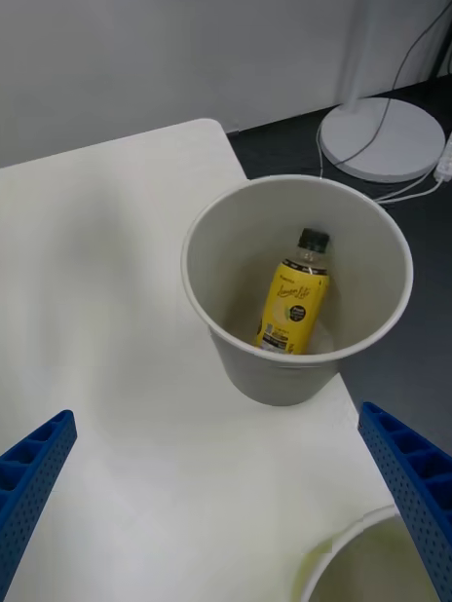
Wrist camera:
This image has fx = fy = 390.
How far into the scene is the gray bin near (273, 377), counting from the camera? Use millimetres. Roughly is fine. Answer: 363mm
How far into the scene is the plastic bottle near (293, 302), counting from the camera? Use millimetres. Roughly is fine. Answer: 430mm
How far into the scene is the spot at pixel (135, 575), counting from the camera? Use millimetres. Roughly is fine. Answer: 418mm
How far into the scene is the spot at pixel (129, 536), counting from the camera? Use millimetres. Roughly is fine. Answer: 438mm
How far into the scene is the spot at pixel (365, 4), counting from the camera? Use millimetres. Roughly is fine. Answer: 1610mm
How far into the scene is the spot at pixel (308, 47), counting from the camera? Use millimetres. Roughly is fine. Answer: 1682mm
Does the spot at pixel (77, 594) or the spot at pixel (156, 137) sit farther from the camera? Answer: the spot at pixel (156, 137)
What is the depth value of the spot at pixel (304, 427)? Use millimetres. Roughly is fine. Answer: 497mm
